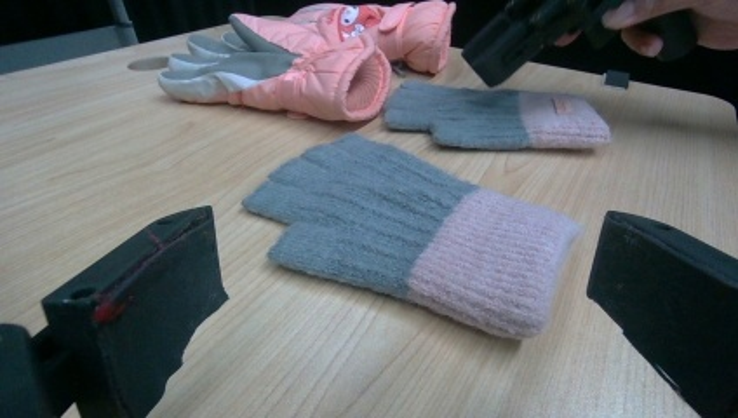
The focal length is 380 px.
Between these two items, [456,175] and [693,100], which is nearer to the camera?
[456,175]

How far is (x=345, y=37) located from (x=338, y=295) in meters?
0.30

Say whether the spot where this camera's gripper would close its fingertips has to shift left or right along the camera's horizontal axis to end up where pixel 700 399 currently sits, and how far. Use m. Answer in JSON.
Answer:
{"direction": "right", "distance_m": 0.047}

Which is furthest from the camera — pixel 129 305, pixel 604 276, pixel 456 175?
pixel 456 175

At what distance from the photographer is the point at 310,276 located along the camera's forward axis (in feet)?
0.56

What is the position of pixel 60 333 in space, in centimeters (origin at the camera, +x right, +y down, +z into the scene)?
(-4.6, 1.9, 5.6)

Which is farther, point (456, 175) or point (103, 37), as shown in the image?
point (103, 37)

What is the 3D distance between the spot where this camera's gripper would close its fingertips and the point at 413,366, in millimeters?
56

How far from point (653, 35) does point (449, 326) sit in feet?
0.87

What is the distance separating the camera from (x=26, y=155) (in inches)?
9.89

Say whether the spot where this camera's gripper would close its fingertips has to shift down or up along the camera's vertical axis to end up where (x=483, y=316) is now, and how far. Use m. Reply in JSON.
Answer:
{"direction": "down", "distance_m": 0.033}

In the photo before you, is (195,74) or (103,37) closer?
(195,74)

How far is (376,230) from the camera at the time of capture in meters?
0.18

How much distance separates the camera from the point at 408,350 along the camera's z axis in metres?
0.14

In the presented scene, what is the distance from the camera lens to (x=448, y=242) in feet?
0.54

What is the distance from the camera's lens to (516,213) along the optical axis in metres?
0.18

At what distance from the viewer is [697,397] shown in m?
0.06

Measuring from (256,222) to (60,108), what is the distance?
0.24 meters

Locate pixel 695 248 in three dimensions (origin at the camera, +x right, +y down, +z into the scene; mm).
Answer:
(58, 7, 67)

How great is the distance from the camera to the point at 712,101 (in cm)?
34.2

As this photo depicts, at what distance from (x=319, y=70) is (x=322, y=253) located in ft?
0.51

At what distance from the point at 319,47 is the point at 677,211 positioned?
278mm

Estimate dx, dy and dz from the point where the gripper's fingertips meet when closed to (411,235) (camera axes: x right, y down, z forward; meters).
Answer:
(0.010, 0.005, 0.059)

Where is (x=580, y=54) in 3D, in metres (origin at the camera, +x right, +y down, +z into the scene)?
(0.241, -0.176, 0.428)

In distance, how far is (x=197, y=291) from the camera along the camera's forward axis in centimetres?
8.2

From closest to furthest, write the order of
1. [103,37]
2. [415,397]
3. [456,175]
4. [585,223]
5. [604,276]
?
1. [604,276]
2. [415,397]
3. [585,223]
4. [456,175]
5. [103,37]
